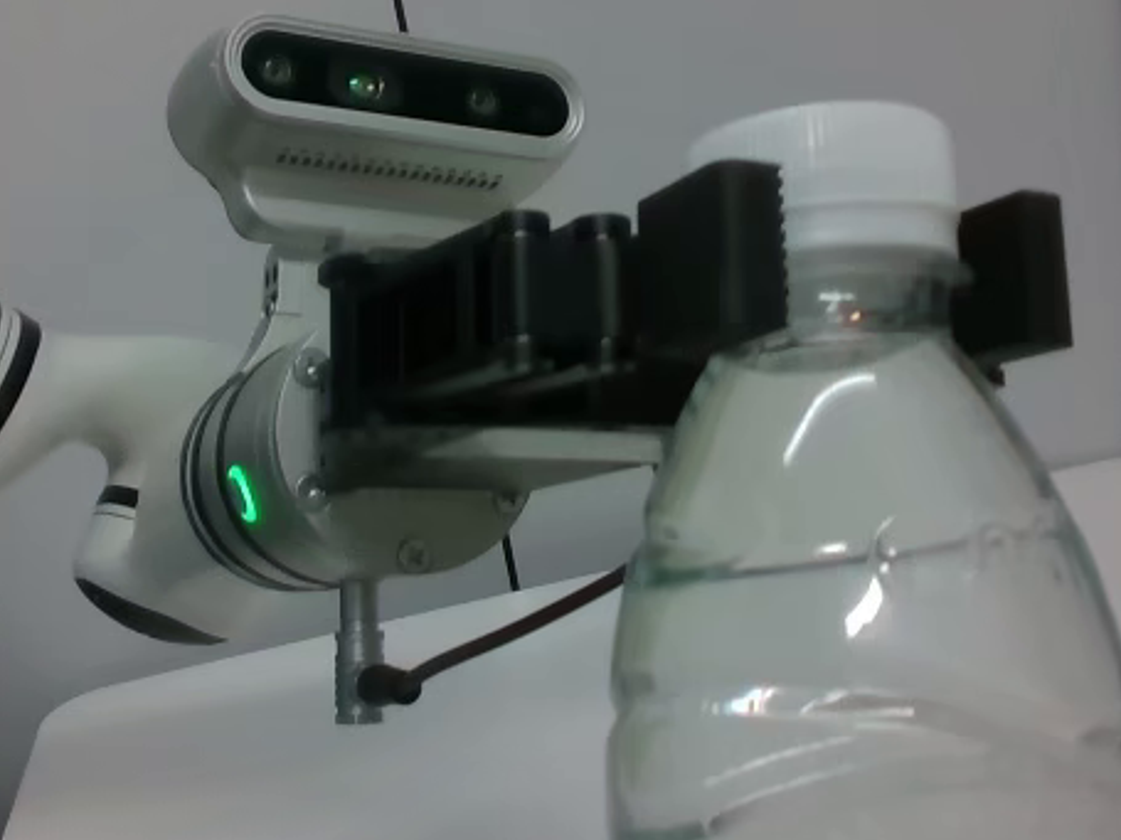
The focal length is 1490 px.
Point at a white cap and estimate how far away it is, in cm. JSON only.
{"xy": [868, 166], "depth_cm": 14.3}
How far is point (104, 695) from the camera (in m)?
0.750
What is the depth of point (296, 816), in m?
0.606
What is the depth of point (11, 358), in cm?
39.6
